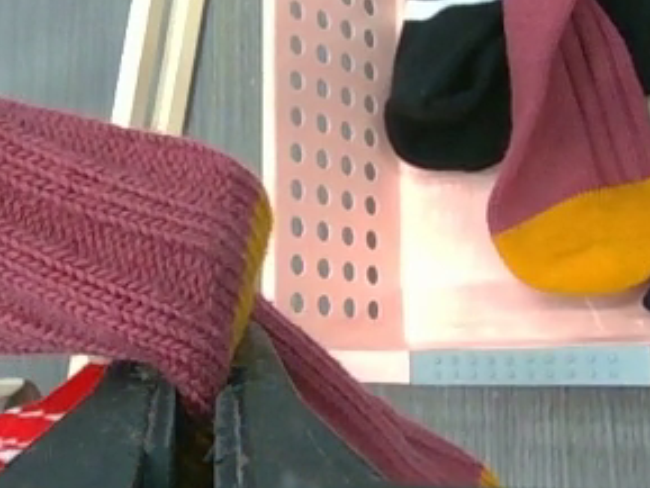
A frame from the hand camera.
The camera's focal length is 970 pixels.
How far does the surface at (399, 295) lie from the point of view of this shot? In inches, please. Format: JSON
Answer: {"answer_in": 17}
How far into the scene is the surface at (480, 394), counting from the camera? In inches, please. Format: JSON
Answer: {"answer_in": 16}
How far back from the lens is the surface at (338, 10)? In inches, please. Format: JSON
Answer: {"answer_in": 16}
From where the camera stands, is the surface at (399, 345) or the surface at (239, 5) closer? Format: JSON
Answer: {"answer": "surface at (399, 345)"}
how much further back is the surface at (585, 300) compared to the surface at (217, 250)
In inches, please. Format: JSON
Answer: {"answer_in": 10}
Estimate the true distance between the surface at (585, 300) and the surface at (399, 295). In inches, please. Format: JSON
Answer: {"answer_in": 3}
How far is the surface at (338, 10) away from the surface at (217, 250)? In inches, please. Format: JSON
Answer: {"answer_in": 12}
